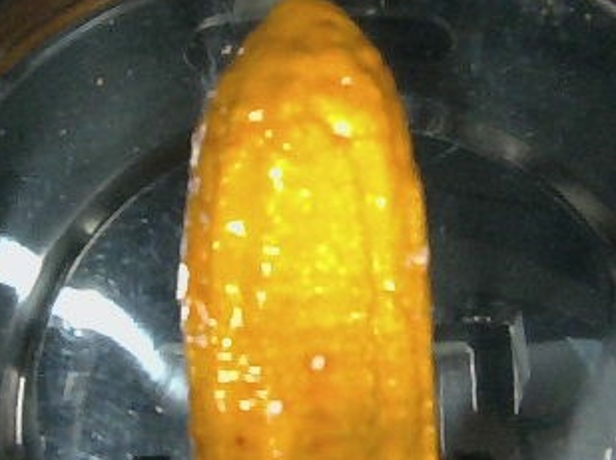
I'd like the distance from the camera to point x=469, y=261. The depth of point x=469, y=261 is 0.183 meters.
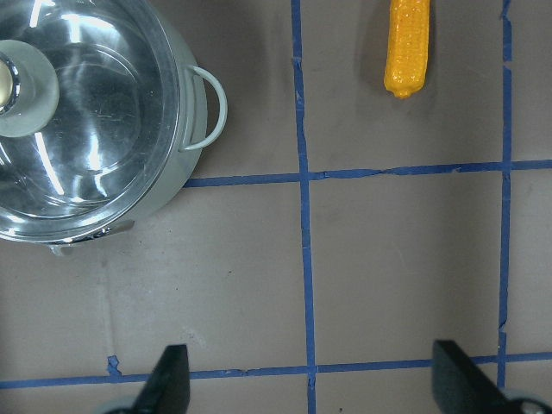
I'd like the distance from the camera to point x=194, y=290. The depth of point x=194, y=290 is 0.477 meters.
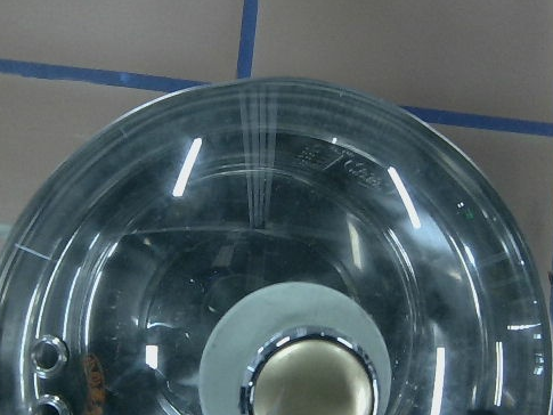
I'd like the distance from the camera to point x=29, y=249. The depth of point x=29, y=249 is 0.208 meters.
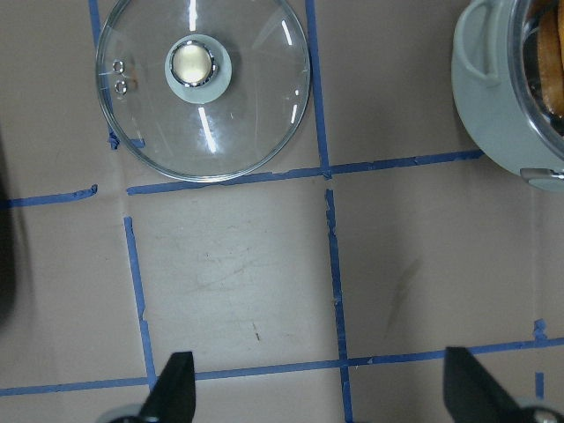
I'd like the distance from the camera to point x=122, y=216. The depth of point x=122, y=216 is 0.482 meters.
